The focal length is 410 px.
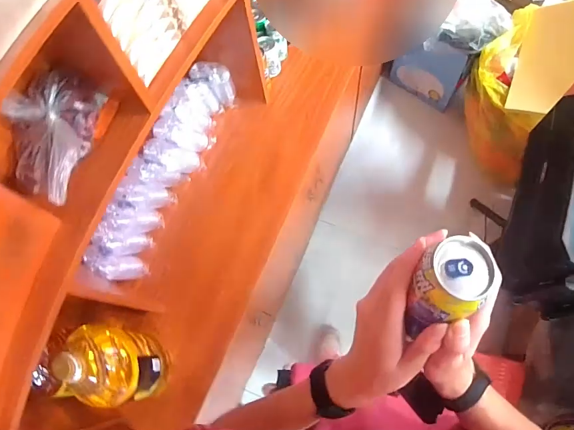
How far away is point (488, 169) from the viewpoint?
161.6 centimetres

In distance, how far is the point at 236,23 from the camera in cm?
93.9

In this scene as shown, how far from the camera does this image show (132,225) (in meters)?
0.864

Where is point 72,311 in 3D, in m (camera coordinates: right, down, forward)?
(-0.516, 0.237, 0.869)

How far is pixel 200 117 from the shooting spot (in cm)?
96.4

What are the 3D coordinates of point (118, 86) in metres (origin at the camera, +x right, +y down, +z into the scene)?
(-0.276, -0.205, 0.603)

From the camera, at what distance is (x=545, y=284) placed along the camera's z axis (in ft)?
2.664

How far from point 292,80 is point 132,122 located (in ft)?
1.965

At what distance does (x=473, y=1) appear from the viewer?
4.374 ft

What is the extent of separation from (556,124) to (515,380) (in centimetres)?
82.4

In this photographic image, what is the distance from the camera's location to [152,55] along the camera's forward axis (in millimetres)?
576

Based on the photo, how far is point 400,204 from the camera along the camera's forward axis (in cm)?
172.3

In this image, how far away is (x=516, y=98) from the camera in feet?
4.403

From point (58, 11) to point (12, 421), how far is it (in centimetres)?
58.0

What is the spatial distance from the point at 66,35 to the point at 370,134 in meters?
1.476

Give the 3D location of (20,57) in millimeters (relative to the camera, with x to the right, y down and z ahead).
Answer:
(-261, -147, 312)
